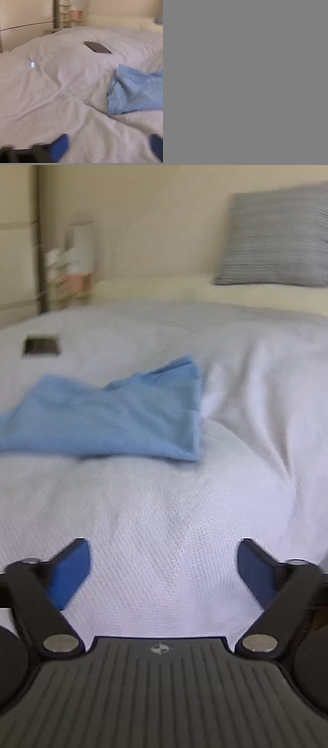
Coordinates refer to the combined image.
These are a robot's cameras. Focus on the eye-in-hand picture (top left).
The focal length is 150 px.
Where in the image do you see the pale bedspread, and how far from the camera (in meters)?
[51,102], 0.403 meters

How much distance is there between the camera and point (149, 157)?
7.85 inches

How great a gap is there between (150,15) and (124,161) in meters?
1.16

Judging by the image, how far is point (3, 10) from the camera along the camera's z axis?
137.9cm

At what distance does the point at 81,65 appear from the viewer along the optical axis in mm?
522

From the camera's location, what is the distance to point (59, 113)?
0.34m

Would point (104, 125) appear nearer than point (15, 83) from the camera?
Yes

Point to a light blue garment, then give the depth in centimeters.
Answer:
(158, 91), 36.0 centimeters

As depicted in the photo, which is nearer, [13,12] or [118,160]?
[118,160]

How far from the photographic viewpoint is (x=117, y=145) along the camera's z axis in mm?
227

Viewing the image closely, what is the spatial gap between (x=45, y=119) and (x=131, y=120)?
184 millimetres

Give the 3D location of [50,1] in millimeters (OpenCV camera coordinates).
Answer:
(-406, -944, 1636)

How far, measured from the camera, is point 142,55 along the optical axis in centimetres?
63.2

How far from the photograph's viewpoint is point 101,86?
0.45m

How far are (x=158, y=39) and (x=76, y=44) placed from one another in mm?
482

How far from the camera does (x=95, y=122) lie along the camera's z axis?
29.1cm

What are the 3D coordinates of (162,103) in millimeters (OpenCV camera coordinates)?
(180, 47, 306)

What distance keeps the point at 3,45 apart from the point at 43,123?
4.946 feet

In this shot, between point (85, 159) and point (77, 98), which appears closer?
point (85, 159)
